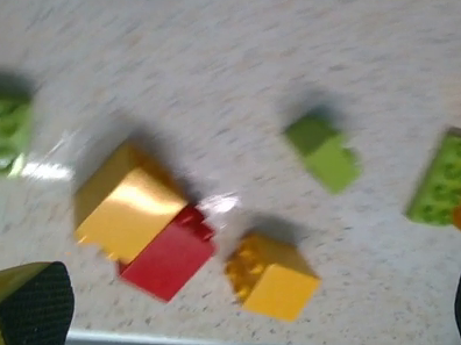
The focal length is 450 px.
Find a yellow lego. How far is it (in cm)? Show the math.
Position in the image: (274, 281)
Edges: (233, 253), (307, 303)
Span in pixels = sqrt((307 - 233)^2 + (303 - 253)^2) = 89 px
True span ≈ 5.1 cm
Depth = focal length * true span / span in pixels = 450 * 5.1 / 89 = 25.8 cm
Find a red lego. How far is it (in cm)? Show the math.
Position in the image: (181, 249)
Edges: (138, 286), (208, 227)
Span in pixels = sqrt((208 - 138)^2 + (286 - 227)^2) = 92 px
True span ≈ 4.3 cm
Depth = focal length * true span / span in pixels = 450 * 4.3 / 92 = 21.0 cm
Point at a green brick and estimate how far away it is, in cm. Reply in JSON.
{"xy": [460, 156], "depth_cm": 29.3}
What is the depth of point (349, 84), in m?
0.255
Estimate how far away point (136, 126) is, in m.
0.220
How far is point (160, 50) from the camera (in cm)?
21.1
